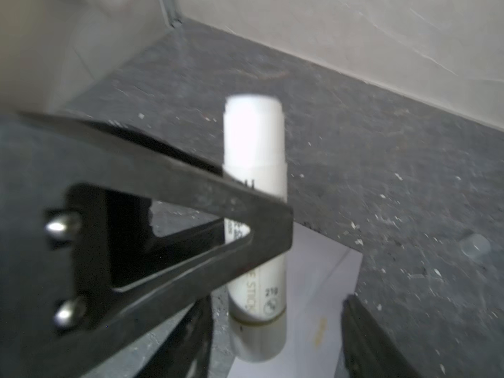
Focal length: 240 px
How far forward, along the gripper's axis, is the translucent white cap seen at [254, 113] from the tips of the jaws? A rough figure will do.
Approximately 0.02 m
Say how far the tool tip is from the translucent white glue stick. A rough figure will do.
Approximately 0.05 m
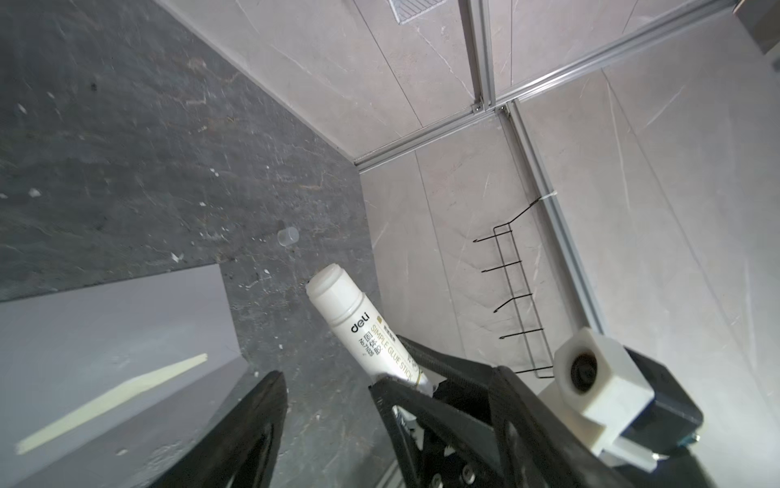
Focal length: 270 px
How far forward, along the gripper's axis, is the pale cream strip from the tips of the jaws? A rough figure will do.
Approximately 0.10 m
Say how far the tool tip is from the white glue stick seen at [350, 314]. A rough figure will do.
Approximately 0.05 m
